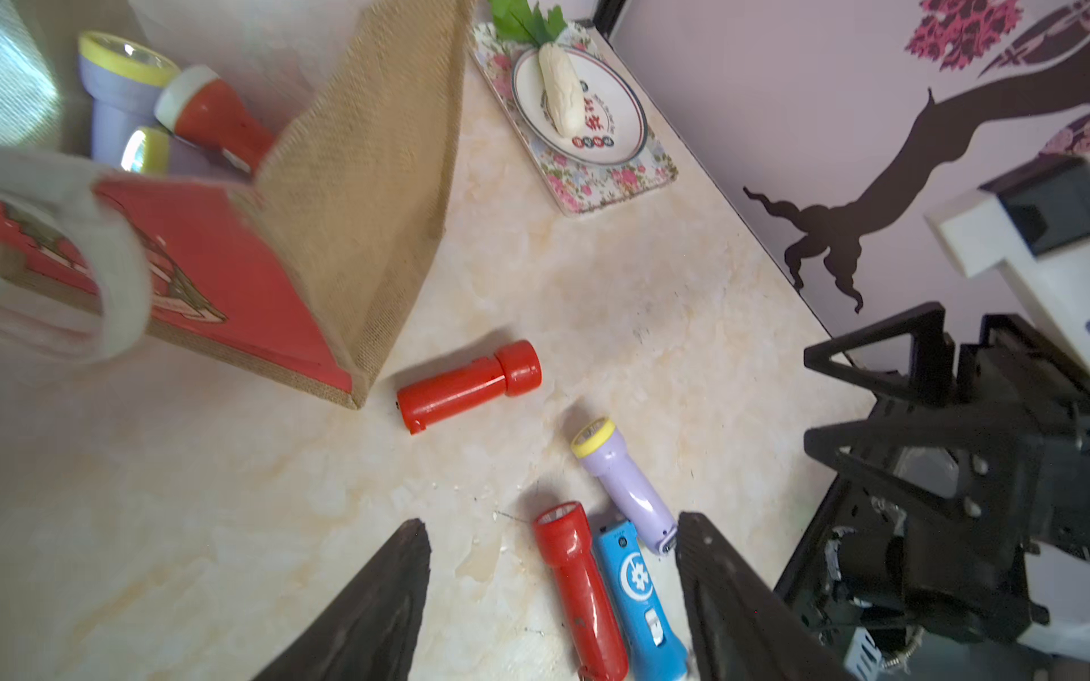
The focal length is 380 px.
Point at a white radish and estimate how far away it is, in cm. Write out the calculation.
Location: (558, 72)
Edges: (554, 43), (571, 135)
Apparent span = √((571 − 554)² + (135 − 43)²) = 94 px
Physical span ≈ 11.6 cm
Distance from the camera = focal length × physical span ÷ apparent span = 380 × 11.6 ÷ 94 = 46.9 cm
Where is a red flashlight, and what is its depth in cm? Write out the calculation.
Location: (562, 528)
Edges: (562, 601), (605, 588)
Apparent span = √((605 − 562)² + (601 − 588)²) = 45 px
Physical span ≈ 3.5 cm
Distance from the camera = focal length × physical span ÷ apparent span = 380 × 3.5 ÷ 45 = 29.6 cm
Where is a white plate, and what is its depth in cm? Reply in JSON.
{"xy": [611, 140], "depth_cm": 53.4}
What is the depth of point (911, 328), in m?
0.246
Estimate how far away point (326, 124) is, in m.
0.131
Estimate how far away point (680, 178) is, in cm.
57.8
